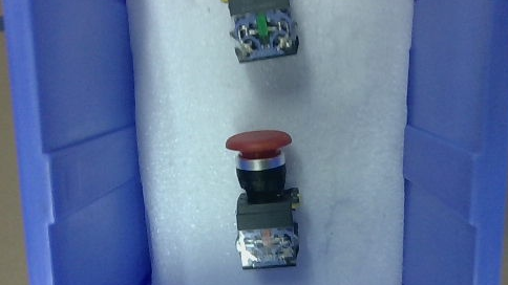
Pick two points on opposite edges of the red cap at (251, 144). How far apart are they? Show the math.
Actual span ≈ 3.6 cm
Edge pixels: (226, 144), (289, 144)
Span in the image = 289 - 226 = 63 px
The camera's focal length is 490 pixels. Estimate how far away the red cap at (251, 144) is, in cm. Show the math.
Distance from the camera = focal length · actual span / span in the image = 490 · 3.6 / 63 = 28.0 cm
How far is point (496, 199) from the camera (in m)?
0.201
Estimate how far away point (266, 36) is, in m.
0.264
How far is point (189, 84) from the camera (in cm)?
30.2
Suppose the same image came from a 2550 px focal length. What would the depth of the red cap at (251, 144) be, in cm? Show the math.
Distance from the camera = focal length · actual span / span in the image = 2550 · 3.6 / 63 = 145.7 cm
